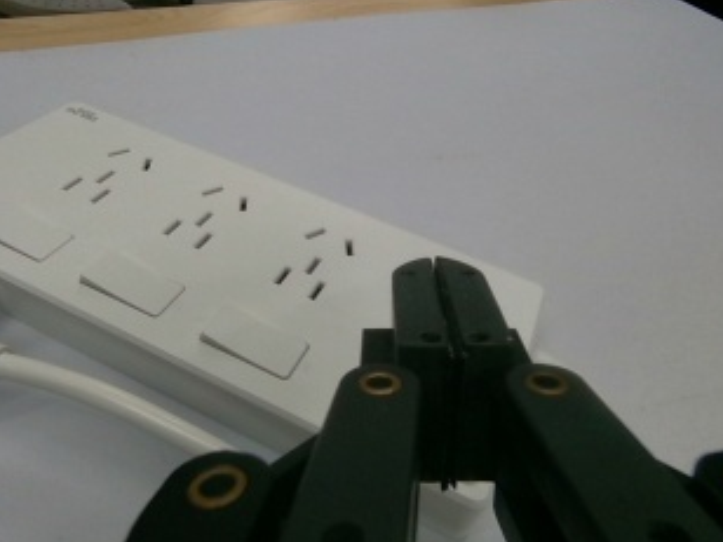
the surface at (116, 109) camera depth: 26.8 cm
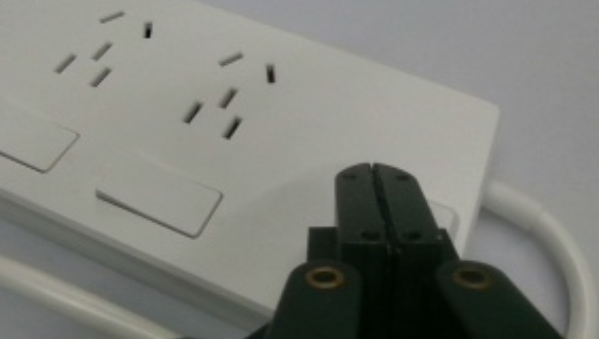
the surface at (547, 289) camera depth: 13.0 cm
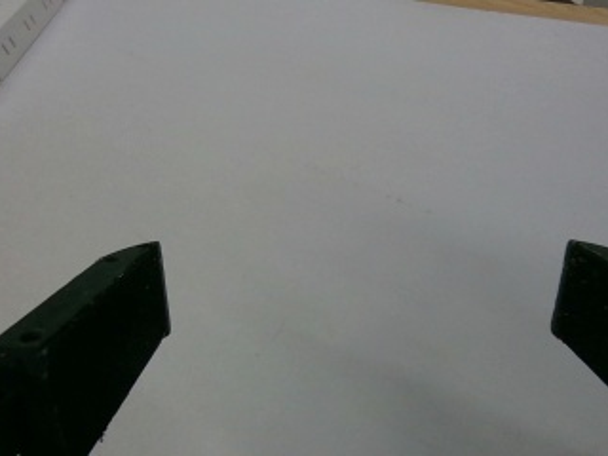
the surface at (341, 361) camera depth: 14.1 cm
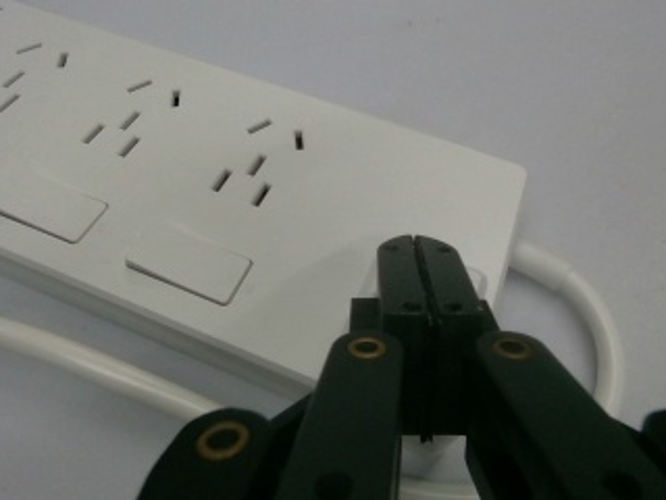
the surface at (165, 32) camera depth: 20.7 cm
